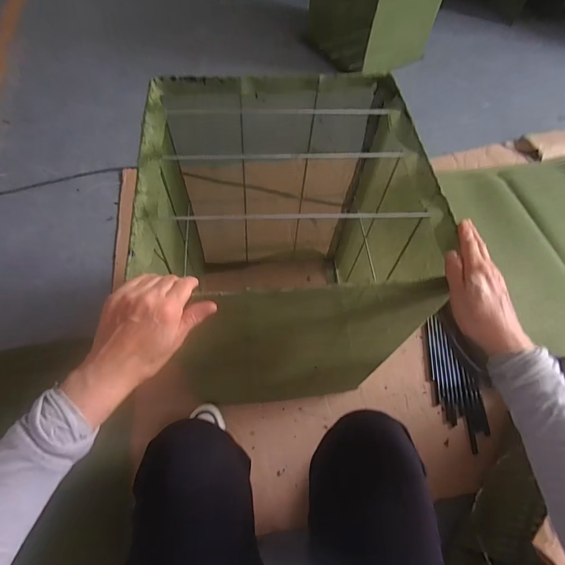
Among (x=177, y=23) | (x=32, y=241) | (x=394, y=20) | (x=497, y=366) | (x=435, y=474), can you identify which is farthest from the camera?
(x=177, y=23)

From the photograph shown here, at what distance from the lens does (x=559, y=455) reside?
318mm

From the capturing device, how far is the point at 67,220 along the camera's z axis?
1125 mm

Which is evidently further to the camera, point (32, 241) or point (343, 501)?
point (32, 241)

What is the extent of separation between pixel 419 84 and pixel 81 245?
1496 mm

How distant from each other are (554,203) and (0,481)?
1.469 metres

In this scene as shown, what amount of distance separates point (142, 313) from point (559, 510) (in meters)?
0.421

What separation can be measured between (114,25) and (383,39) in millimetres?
1693

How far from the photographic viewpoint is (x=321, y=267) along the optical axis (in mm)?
1082

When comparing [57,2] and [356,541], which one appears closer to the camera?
[356,541]

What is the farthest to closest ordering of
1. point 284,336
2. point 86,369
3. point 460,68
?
1. point 460,68
2. point 284,336
3. point 86,369

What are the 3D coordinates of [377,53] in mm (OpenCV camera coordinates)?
(375, -905, 1390)

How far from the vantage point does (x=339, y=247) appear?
3.294 feet

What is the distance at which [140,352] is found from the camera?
328mm

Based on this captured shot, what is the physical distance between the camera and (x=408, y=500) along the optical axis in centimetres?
41.1

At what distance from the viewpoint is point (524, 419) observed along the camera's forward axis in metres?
0.341

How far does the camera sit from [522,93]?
5.362ft

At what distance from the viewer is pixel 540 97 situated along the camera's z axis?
163.2 centimetres

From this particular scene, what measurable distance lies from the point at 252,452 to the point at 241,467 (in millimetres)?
410

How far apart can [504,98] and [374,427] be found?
180.5 centimetres

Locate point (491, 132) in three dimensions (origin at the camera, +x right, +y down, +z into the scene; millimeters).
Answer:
(919, -657, 1542)

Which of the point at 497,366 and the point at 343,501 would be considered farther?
the point at 343,501

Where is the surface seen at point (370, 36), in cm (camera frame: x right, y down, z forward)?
(34.4, -96.3, 137.5)
